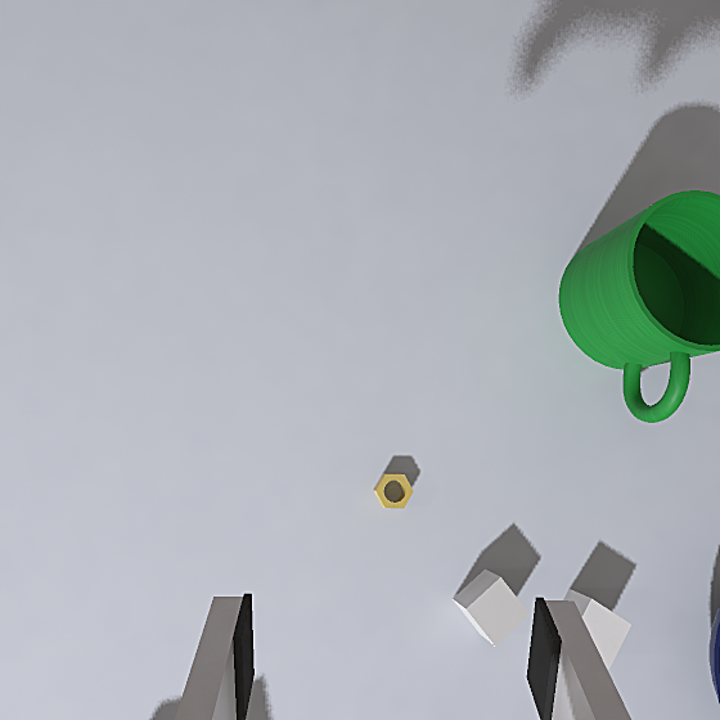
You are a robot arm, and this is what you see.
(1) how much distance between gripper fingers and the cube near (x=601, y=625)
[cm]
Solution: 27.7 cm
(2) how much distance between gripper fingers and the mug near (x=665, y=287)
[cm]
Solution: 36.4 cm
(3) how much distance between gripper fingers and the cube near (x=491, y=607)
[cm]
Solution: 24.4 cm
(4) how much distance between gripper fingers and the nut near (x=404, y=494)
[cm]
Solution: 24.4 cm
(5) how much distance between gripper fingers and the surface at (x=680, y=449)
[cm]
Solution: 34.3 cm
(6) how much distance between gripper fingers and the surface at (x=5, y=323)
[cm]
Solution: 31.9 cm
